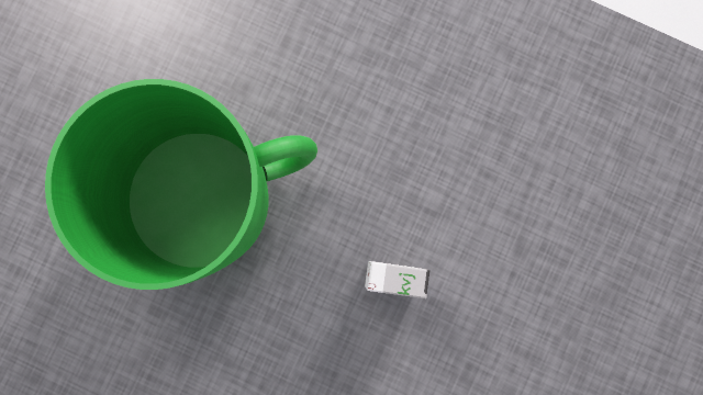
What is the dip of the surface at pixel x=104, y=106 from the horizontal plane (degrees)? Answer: 89
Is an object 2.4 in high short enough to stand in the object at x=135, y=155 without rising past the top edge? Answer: yes
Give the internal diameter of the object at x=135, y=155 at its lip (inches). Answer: 3.4
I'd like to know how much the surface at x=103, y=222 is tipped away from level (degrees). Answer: 86
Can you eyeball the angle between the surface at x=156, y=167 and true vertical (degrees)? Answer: 90
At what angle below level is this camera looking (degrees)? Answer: 86
